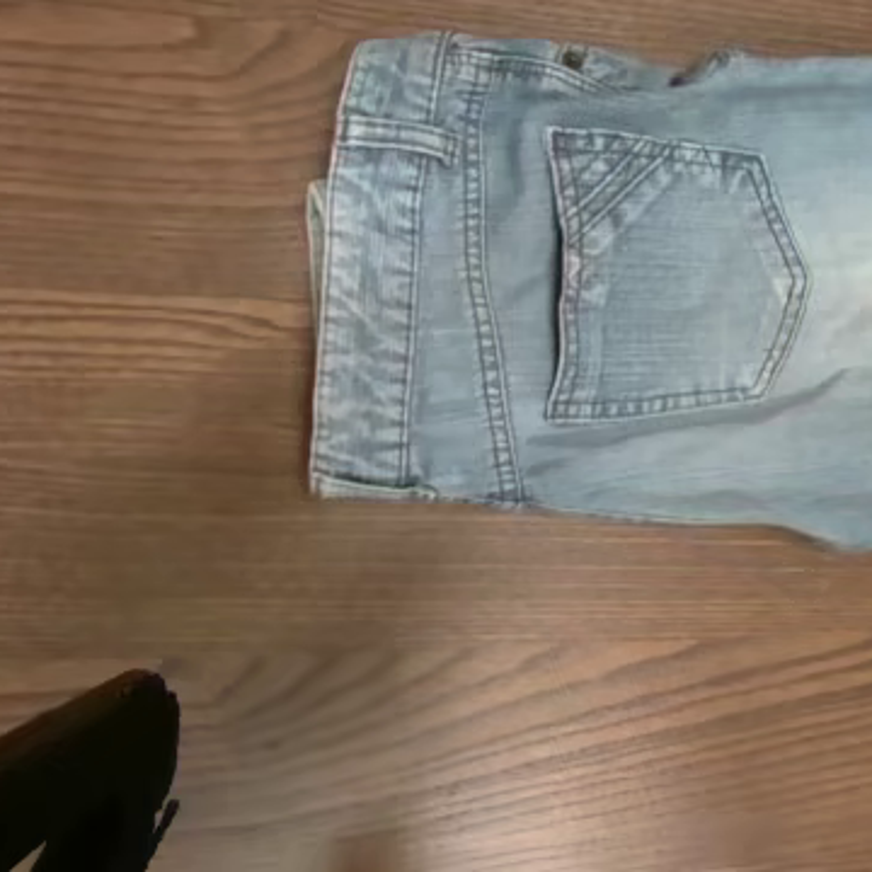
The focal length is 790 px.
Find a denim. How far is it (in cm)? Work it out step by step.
Location: (865, 301)
Endpoints: (805, 534), (827, 58)
Span in pixels = √((827 − 805)² + (534 − 58)²) = 477 px
True span ≈ 23.8 cm
Depth = focal length × true span ÷ span in pixels = 790 × 23.8 ÷ 477 = 39.4 cm
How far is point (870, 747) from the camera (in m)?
0.421
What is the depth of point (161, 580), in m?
0.351
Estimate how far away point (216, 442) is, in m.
0.353
